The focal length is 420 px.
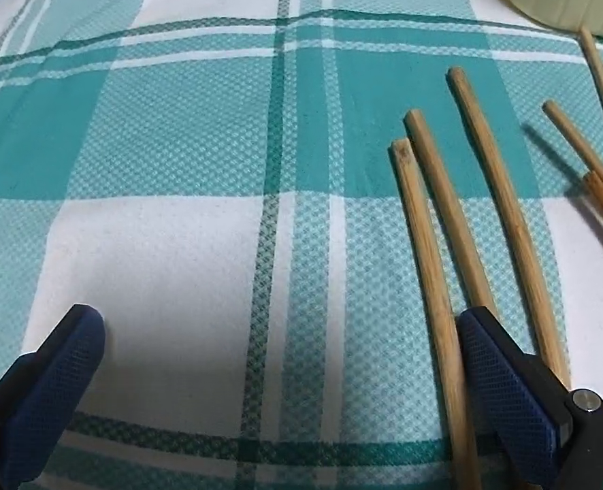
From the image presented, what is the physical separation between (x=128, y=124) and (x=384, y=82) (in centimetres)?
10.3

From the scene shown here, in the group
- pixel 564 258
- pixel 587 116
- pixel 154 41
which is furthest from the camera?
pixel 154 41

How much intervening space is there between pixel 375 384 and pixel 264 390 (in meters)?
0.030

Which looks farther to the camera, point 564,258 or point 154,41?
point 154,41

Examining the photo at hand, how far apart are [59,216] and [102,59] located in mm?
85

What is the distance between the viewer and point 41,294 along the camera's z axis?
0.124m

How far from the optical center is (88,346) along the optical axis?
10.3 centimetres

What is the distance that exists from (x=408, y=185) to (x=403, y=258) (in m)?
0.025

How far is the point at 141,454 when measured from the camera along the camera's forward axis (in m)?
0.104

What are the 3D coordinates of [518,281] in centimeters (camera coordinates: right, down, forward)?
(6.8, 1.3, 11.9)

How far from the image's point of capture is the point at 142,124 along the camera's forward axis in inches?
5.99

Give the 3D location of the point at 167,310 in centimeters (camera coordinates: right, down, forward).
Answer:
(-4.0, 2.0, 12.1)

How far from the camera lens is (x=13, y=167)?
14.7 centimetres

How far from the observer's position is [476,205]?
5.11 inches

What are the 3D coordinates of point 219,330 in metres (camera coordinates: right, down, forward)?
(-0.023, 0.025, 0.118)

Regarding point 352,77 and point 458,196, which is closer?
point 458,196

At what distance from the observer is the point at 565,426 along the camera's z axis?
0.065 metres

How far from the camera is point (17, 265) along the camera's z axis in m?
0.128

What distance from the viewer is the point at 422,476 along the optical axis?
98 millimetres

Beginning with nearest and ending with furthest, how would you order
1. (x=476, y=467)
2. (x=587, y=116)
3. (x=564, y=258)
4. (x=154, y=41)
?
(x=476, y=467) → (x=564, y=258) → (x=587, y=116) → (x=154, y=41)

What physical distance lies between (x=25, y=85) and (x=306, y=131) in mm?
149

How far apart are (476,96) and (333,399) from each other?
0.123 m
